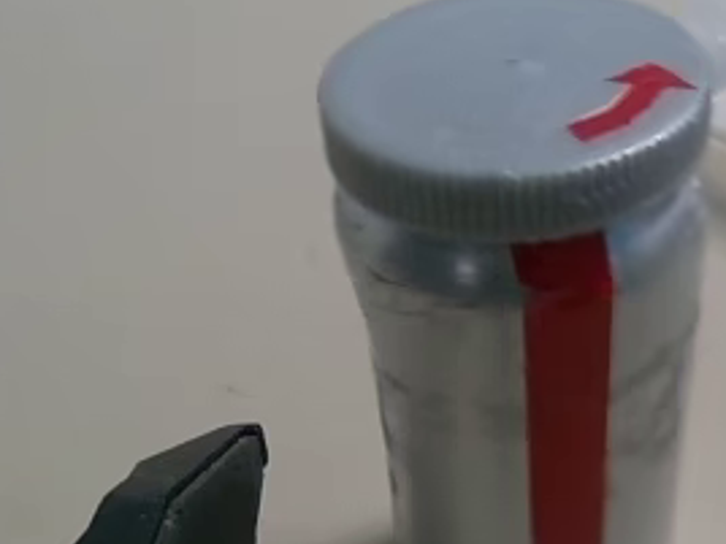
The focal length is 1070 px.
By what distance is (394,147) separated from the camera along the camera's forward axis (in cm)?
13.4

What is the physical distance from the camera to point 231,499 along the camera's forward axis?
0.370 ft

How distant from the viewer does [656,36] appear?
14.7 cm

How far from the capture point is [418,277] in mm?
140

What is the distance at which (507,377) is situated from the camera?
145 mm

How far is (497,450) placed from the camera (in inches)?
6.11

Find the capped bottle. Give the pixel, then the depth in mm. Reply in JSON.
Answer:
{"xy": [529, 366], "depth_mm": 143}
